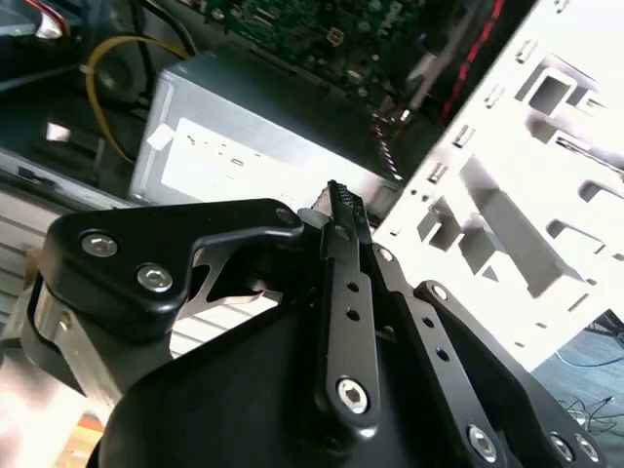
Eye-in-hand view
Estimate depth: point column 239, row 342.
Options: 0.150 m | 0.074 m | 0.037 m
0.074 m
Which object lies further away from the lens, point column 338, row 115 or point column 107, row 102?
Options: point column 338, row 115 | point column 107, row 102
point column 107, row 102
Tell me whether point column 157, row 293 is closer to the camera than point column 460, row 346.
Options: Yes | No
Yes
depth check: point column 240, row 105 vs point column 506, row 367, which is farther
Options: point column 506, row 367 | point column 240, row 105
point column 240, row 105
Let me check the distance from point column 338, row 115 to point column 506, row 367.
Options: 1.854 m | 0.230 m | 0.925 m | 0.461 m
0.230 m
